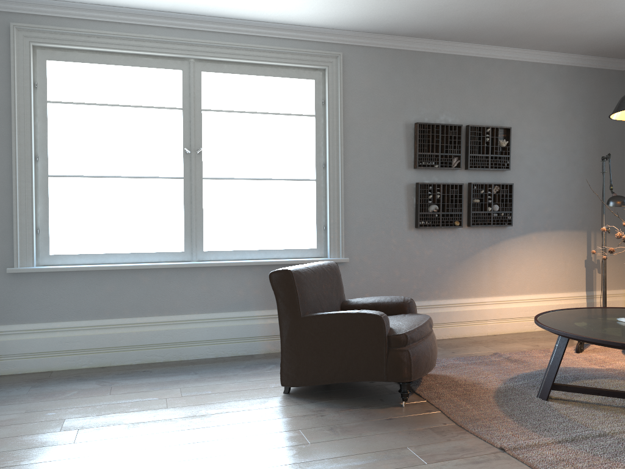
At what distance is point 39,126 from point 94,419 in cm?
228

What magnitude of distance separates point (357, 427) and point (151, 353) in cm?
206

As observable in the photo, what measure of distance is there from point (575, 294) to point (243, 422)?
4.00 metres

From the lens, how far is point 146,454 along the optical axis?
2532 millimetres

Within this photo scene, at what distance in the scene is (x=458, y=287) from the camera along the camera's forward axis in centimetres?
510

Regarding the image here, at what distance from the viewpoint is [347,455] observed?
249 cm

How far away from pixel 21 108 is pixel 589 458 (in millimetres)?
4182

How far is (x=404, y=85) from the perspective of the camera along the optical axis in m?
4.92

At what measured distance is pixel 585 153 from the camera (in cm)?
553

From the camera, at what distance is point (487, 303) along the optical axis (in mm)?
5169

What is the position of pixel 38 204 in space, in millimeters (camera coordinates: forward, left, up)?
(4083, 2070, 201)

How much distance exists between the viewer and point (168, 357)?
428cm

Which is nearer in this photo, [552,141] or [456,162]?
[456,162]

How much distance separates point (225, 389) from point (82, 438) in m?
0.98

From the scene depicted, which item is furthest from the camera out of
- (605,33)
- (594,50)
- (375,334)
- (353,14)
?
(594,50)

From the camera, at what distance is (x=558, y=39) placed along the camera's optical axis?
195 inches

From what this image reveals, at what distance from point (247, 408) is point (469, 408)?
1.27 metres

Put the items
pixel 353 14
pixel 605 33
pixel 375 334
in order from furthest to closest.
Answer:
pixel 605 33 > pixel 353 14 > pixel 375 334

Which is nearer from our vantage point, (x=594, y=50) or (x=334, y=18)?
(x=334, y=18)

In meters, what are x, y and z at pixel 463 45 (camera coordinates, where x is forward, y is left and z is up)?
(5.03, -1.40, 1.72)

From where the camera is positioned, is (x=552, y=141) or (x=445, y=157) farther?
(x=552, y=141)

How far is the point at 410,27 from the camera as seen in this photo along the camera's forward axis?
15.1 feet

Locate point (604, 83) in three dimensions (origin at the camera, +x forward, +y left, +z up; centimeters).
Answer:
(560, -302, 153)
